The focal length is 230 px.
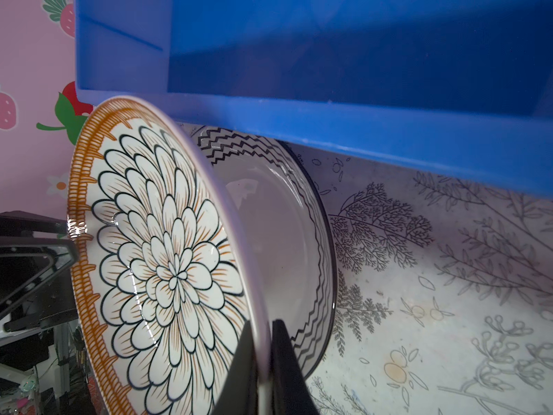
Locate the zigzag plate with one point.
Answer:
(282, 230)

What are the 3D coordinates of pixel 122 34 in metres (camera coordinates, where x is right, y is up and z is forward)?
(-0.168, 0.176, 0.242)

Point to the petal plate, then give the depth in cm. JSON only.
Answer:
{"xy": [167, 273], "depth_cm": 16.1}

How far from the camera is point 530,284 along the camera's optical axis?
11.6 cm

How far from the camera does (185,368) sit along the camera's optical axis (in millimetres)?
158

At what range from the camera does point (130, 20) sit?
0.244m

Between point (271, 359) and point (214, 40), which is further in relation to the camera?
point (214, 40)

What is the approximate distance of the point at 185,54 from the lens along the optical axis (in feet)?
0.861

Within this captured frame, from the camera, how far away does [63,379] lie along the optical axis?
1007mm

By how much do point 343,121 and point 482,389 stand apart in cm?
15.8

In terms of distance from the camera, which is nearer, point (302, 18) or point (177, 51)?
point (302, 18)

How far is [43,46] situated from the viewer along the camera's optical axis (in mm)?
472

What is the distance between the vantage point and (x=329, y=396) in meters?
0.188

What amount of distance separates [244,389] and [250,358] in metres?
0.011

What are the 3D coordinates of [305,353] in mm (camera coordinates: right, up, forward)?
(19, -91, 158)

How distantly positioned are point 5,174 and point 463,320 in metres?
0.790

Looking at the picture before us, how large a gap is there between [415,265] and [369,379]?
0.278 ft

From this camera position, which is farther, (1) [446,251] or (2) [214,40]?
(2) [214,40]

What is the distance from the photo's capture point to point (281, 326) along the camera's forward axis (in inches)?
3.47
